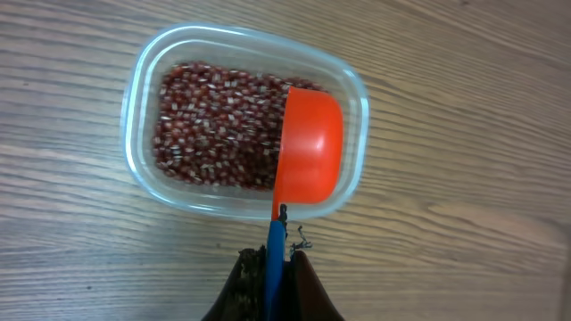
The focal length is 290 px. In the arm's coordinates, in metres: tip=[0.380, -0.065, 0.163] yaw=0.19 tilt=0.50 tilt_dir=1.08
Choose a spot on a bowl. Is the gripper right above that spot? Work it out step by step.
Bowl: at (235, 47)
Going straight down, the gripper lands at: (234, 206)
Gap right in the image ≈ 0.001 m
Gap up in the image ≈ 0.104 m
Image right, in the arm's axes = (cos(yaw), sin(yaw)) = (cos(0.19), sin(0.19)) = (0.982, 0.189)
Image up, in the arm's axes = (-sin(yaw), cos(yaw)) = (-0.189, 0.982)
Move = gap right · image right + gap up · image up = 0.001 · (0.982, 0.189) + 0.104 · (-0.189, 0.982) = (-0.019, 0.102) m
Target = tip + move = (0.380, -0.065) + (-0.019, 0.102) = (0.361, 0.037) m
Length of the move = √((-0.019)² + 0.102²) = 0.104 m
Lined up (within 0.02 m)? 0.104 ≥ 0.02, so no
